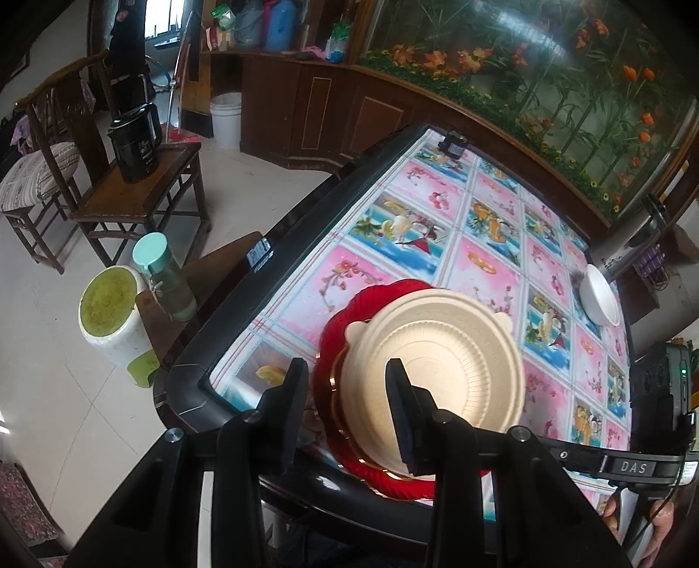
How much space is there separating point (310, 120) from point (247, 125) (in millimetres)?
442

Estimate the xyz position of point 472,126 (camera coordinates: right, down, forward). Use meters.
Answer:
(0.619, -0.831, 1.022)

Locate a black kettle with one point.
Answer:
(135, 149)

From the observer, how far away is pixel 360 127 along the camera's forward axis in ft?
4.27

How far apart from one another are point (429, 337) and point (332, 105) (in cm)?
150.4

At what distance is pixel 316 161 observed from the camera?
5.054ft

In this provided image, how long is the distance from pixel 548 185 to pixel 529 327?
1204 mm

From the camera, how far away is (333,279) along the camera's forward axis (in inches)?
11.74

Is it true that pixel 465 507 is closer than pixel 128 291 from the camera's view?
Yes

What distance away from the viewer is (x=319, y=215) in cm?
34.5

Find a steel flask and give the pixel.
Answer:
(629, 249)

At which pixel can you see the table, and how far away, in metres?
(226, 344), 0.230 metres

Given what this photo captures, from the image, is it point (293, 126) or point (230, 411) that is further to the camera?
point (293, 126)

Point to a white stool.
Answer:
(112, 310)

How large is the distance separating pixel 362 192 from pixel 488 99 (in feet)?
3.92

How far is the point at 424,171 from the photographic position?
0.47 m

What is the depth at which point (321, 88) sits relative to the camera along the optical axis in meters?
1.12

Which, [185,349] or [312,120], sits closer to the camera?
[185,349]

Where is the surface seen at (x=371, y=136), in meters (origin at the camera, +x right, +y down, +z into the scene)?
(0.140, -0.895, 1.316)

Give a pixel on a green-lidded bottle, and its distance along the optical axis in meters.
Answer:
(164, 280), 0.362 meters

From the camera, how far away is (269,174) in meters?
1.49

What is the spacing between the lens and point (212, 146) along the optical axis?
1.55 meters

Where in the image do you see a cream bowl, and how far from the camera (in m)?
(437,363), 0.213 m
